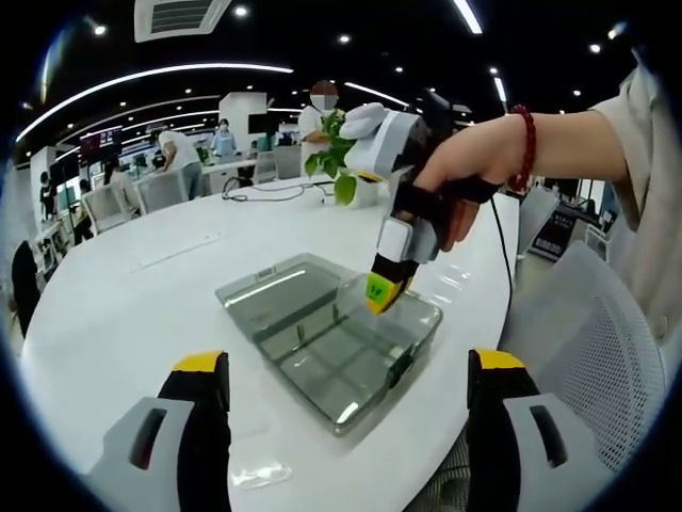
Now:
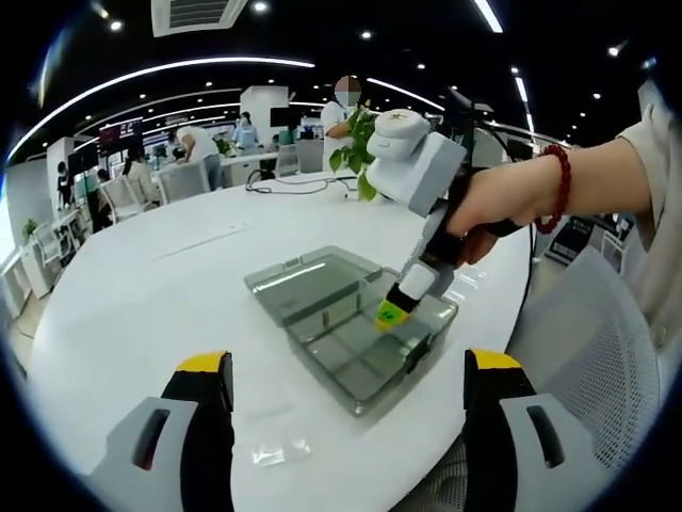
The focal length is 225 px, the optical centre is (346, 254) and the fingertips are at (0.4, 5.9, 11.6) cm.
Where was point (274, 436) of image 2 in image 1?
[253, 458]
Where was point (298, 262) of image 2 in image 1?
[272, 272]
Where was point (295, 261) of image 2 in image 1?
[269, 271]
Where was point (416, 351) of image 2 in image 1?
[399, 363]
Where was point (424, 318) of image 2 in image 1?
[407, 323]
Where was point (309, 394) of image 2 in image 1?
[285, 413]
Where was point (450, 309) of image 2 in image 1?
[434, 314]
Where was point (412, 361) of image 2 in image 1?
[395, 374]
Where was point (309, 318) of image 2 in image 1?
[283, 332]
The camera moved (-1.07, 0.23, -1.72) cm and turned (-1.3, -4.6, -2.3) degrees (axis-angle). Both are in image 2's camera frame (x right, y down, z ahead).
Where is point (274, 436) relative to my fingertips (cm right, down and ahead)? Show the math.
Match in image 1: (253, 458)
Lens distortion: too large to triangulate
Depth by eye ≈ 13.8 cm
Right of the camera ≈ -6.2 cm
Down from the camera ≈ 15.6 cm
Offset = (right, down, depth) - fingertips = (-6.2, 15.6, 13.8) - (0.4, 5.9, 11.6) = (-6.6, 9.7, 2.2) cm
Between the fingers? no
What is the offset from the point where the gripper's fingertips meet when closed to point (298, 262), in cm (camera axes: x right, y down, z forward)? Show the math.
Match in image 1: (272, 272)
Lens distortion: small
Without the rotation = (272, 272) rotated by (1.3, 4.6, 2.3) degrees = (291, 264)
Parallax in x = 291 - 298 = -7 px, too small to triangulate
Depth by eye ≈ 33.7 cm
Right of the camera = (x - centre x) * depth / focal length = (298 - 346) * 33.7 / 225 = -7.2 cm
Down from the camera = (y - centre y) * depth / focal length = (262 - 254) * 33.7 / 225 = 1.2 cm
Offset = (right, down, depth) - fingertips = (-7.2, 1.2, 33.7) - (0.4, 5.9, 11.6) = (-7.6, -4.7, 22.1) cm
Between the fingers? no
